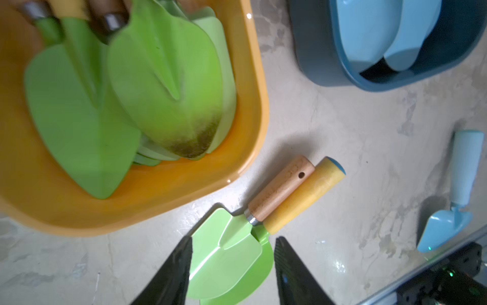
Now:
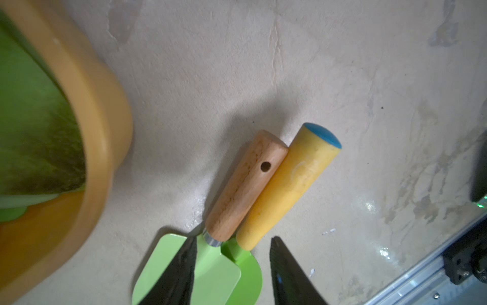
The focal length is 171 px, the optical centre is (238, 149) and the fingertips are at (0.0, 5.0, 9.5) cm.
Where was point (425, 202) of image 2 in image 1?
[387, 239]
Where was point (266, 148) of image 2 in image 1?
[304, 164]
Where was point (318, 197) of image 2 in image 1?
[318, 212]
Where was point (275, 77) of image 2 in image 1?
[310, 126]
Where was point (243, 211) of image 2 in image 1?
[279, 201]
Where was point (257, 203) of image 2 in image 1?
[288, 199]
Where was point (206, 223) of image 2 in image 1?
[249, 206]
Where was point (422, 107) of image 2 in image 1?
[390, 169]
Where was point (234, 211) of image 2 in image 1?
[274, 200]
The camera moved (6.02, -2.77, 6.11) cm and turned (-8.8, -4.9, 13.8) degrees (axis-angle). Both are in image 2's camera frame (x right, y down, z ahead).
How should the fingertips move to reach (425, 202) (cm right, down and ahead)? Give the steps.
Same point in image 1: (387, 239)
Lens distortion: small, but non-square pixels can throw off triangulation
Depth by eye: about 19.9 cm
Right of the camera: about 21.9 cm
Down from the camera: about 5.8 cm
Offset = (right, down, depth) - fingertips = (21.9, 5.8, 19.9) - (0.0, 5.0, 9.5) = (21.9, 0.8, 10.4) cm
Is that point where the fingertips would close? no
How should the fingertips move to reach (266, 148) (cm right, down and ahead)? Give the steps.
Same point in image 1: (304, 164)
Lens distortion: small
With the camera's turn undone = (304, 164) rotated by (8.8, 4.9, -13.8) degrees = (320, 119)
Parallax in x = 320 - 266 = 54 px
Pixels from centre = 320 - 238 = 82 px
Depth = (focal length * move right - pixels from centre * move ahead) / parallax = (171 * 6.02 - 82 * 6.11) / 54 = (1029.42 - 501.02) / 54 = 528.4 / 54 = 9.8 cm
Right of the camera = (x - centre x) * depth / focal length = (266 - 238) * 9.8 / 171 = 1.6 cm
Down from the camera = (y - centre y) * depth / focal length = (148 - 149) * 9.8 / 171 = -0.1 cm
Offset = (right, down, depth) - fingertips = (1.6, -0.1, 9.8) - (0.0, 5.0, 9.5) = (1.6, -5.1, 0.3) cm
Is that point where the fingertips would close? no
